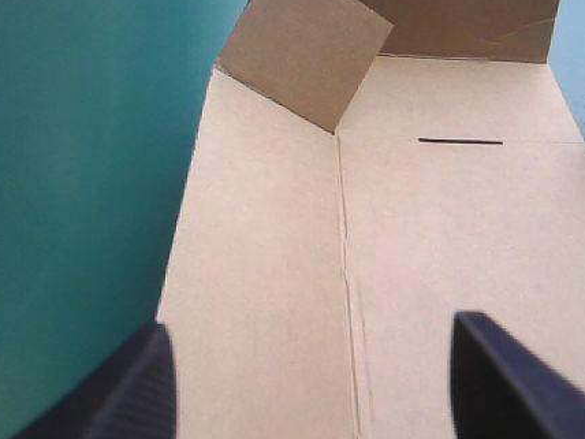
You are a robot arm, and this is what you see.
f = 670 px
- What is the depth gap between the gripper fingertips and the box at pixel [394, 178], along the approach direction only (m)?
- 0.326 meters
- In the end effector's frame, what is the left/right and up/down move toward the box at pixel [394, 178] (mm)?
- right 62 millimeters, down 83 millimeters
